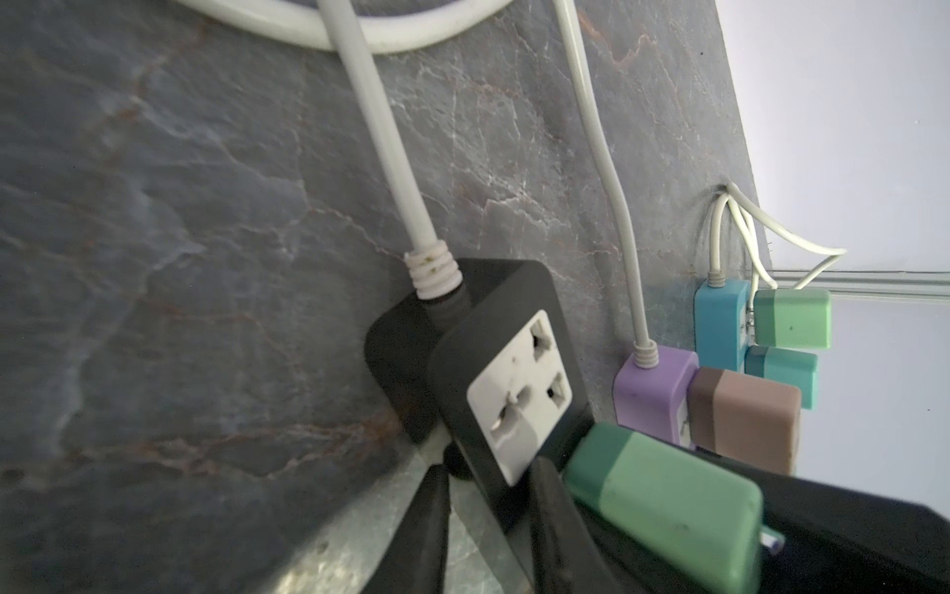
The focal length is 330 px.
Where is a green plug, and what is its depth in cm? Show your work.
Location: (688, 508)
Opposite edges: (647, 547), (705, 462)
Span in pixels = √((705 - 647)² + (547 - 462)²) = 103 px
True span ≈ 2.7 cm
Depth = focal length · true span / span in pixels = 330 · 2.7 / 103 = 8.7 cm
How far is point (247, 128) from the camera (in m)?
0.072
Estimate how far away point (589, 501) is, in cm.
9.8
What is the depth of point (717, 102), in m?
0.304
